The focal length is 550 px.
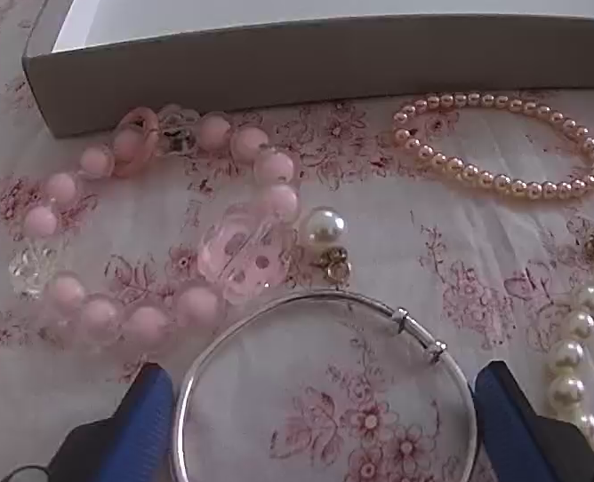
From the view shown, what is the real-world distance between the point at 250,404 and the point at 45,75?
0.394 ft

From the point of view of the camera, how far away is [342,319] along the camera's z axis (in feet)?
0.448

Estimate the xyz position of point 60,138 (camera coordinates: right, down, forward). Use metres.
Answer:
(-0.085, -0.036, 0.181)

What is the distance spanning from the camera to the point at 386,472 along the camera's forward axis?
11.2cm

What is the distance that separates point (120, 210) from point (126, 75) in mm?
43

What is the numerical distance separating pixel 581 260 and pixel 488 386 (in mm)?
63

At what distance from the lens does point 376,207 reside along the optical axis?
158mm

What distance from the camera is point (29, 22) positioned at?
0.237m

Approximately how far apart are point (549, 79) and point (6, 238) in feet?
0.649

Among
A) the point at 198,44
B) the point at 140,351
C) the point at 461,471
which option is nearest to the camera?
the point at 461,471

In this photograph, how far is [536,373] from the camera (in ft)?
0.407

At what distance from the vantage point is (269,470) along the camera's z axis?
0.114m

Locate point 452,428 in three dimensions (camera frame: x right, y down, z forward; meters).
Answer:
(0.035, 0.044, 0.118)

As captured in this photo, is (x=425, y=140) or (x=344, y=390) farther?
(x=425, y=140)

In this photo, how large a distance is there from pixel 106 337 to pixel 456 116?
13.4cm

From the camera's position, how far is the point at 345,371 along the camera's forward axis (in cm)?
12.8

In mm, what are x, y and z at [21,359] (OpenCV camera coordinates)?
(-74, 31, 131)

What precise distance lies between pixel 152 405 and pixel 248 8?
0.602ft

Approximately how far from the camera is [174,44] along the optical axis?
15.6 centimetres

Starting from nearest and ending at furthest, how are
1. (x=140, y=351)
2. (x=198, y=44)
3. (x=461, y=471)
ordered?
(x=461, y=471) → (x=140, y=351) → (x=198, y=44)

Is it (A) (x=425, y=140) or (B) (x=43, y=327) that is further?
(A) (x=425, y=140)

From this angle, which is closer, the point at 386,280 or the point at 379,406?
the point at 379,406

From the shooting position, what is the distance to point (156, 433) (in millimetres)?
101
